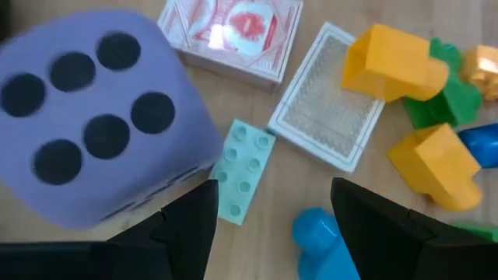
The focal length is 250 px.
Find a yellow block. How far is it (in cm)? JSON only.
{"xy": [434, 162], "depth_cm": 16.0}
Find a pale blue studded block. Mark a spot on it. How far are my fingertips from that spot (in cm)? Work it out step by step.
Where the fingertips would meet: pixel (274, 186), depth ≈ 11.0 cm
Pale blue studded block: pixel (237, 170), depth ≈ 16.5 cm
Forward = object depth − fingertip depth = 16.5 − 11.0 = 5.5 cm
Right of the fingertips ≈ -1.9 cm
Down from the fingertips ≈ -0.1 cm
Distance = √(forward² + right² + down²) = √(5.5² + (-1.9)² + (-0.1)²) = 5.8 cm
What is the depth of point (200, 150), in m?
0.111
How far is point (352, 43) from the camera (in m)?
0.171
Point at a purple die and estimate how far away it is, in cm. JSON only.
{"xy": [111, 134], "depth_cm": 9.5}
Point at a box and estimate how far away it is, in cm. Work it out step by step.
Location: (230, 35)
Opposite edges: (163, 12), (291, 48)
Apparent size = √((291 − 163)² + (48 − 12)²) = 133 px
Real size ≈ 8.9 cm
Depth = focal length × real size ÷ apparent size = 250 × 8.9 ÷ 133 = 16.7 cm
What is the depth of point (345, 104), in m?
0.173
